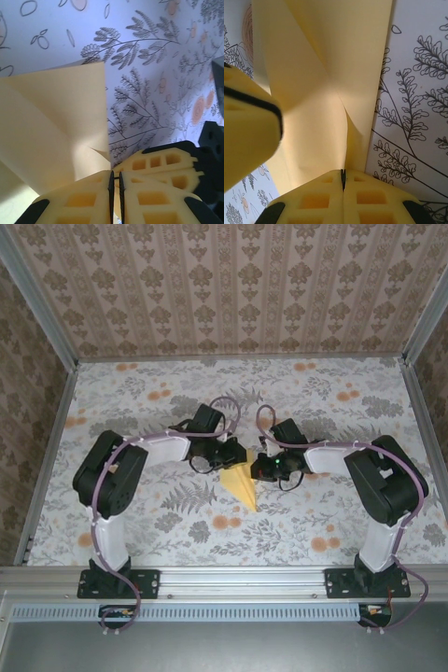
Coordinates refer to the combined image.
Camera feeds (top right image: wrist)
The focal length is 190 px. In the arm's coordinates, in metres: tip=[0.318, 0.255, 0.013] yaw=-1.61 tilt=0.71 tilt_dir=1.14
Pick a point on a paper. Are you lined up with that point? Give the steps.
Paper: at (320, 63)
Going straight down, the gripper lands at: (346, 177)
Gap right in the image ≈ -0.011 m
Gap up in the image ≈ 0.056 m
Image right, in the arm's axes = (cos(yaw), sin(yaw)) = (cos(-1.61), sin(-1.61)) = (-0.039, -0.999)
Image up, in the arm's axes = (-sin(yaw), cos(yaw)) = (0.999, -0.039)
Move = gap right × image right + gap up × image up = -0.011 × (-0.039, -0.999) + 0.056 × (0.999, -0.039) = (0.056, 0.009) m
Target = tip + move = (0.318, 0.255) + (0.056, 0.009) = (0.374, 0.264) m
Distance to move = √(0.056² + 0.009²) = 0.057 m
Lined up (within 0.02 m)? 0.057 ≥ 0.02, so no
